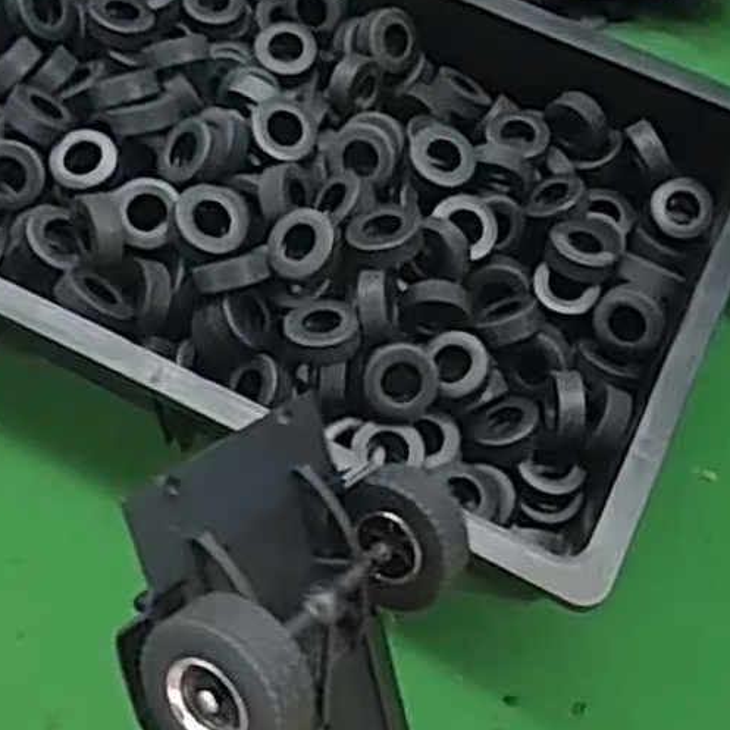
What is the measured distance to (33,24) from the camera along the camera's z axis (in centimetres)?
61.8

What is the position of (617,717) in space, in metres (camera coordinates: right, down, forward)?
(0.125, 0.174, 0.526)

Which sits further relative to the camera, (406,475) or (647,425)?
(647,425)

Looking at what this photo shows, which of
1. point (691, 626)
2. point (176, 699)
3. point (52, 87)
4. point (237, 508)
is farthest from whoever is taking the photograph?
point (52, 87)

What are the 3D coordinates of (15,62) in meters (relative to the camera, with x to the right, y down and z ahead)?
(-0.195, -0.170, 0.606)

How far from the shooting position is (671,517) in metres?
0.57

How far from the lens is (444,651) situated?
53.6 cm

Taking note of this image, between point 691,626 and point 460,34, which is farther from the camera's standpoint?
point 460,34

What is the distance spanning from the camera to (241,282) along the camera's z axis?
53.7cm

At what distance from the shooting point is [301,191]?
577 mm

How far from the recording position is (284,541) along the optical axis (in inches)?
10.87

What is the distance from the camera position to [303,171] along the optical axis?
1.888 ft

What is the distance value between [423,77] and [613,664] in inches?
14.18

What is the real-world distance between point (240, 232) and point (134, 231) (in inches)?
2.12

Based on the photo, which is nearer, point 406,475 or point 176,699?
point 176,699

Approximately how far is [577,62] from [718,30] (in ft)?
0.56

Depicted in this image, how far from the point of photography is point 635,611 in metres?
0.55

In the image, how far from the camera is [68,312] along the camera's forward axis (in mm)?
518

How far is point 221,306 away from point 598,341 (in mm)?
201

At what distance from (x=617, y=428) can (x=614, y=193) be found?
163 millimetres

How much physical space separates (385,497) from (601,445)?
271 millimetres

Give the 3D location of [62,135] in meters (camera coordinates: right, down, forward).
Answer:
(-0.166, -0.126, 0.594)

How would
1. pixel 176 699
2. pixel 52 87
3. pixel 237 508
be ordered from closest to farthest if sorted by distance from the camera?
pixel 176 699 → pixel 237 508 → pixel 52 87
